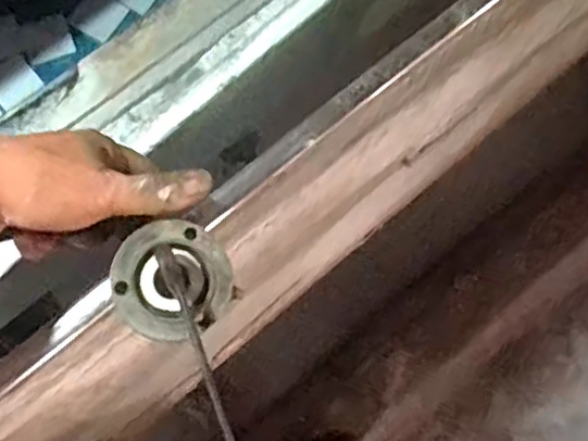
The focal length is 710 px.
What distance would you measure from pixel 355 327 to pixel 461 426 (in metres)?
0.242

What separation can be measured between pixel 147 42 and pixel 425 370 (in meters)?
0.762

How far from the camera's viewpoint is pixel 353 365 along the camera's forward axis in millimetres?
1188

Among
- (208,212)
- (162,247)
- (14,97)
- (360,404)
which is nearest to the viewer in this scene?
(162,247)

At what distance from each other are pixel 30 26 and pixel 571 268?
93.0 centimetres

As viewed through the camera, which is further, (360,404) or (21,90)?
(360,404)

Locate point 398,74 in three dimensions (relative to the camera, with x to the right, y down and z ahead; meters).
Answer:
(0.069, -0.097, 0.474)

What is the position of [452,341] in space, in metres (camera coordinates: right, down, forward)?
(0.264, 0.202, 1.194)

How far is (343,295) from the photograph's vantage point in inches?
48.60

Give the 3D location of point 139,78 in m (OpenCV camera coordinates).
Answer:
(-0.151, -0.139, 0.685)

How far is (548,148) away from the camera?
1237 millimetres

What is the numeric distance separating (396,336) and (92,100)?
2.283 ft

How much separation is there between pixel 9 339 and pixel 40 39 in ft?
1.006

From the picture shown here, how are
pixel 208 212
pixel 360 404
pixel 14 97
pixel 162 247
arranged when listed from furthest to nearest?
pixel 360 404
pixel 14 97
pixel 208 212
pixel 162 247

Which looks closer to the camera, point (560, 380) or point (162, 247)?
point (162, 247)

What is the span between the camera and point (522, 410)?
1.218 m

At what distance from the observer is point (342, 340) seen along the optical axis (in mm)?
1212

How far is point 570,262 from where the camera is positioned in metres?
1.200

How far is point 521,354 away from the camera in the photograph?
1222 mm

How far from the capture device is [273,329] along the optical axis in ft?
4.088

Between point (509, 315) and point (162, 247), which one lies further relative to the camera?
point (509, 315)

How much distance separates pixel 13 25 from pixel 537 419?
1.020 metres

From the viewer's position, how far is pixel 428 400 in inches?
47.66
